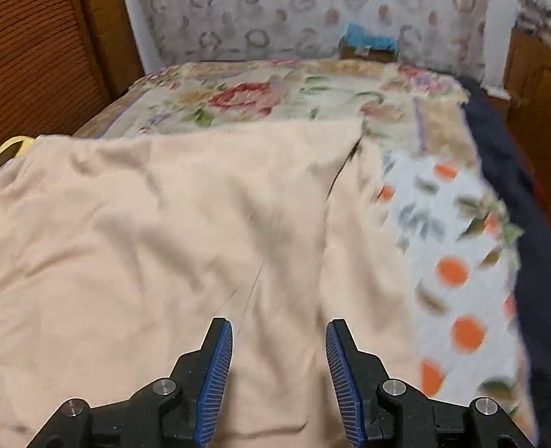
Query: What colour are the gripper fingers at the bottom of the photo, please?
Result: The gripper fingers are black.
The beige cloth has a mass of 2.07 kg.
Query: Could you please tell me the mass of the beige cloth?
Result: The beige cloth has a mass of 2.07 kg.
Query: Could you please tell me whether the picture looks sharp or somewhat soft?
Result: The picture looks somewhat soft and blurry, especially on the fabric.
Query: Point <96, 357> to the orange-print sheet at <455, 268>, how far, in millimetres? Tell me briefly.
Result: roughly 204 mm
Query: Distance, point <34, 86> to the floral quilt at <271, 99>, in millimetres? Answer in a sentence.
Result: My estimate is 842 mm.
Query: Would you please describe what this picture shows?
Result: A two-fingered gripper is held over a rumpled beige cloth that lies on top of patterned fabrics.
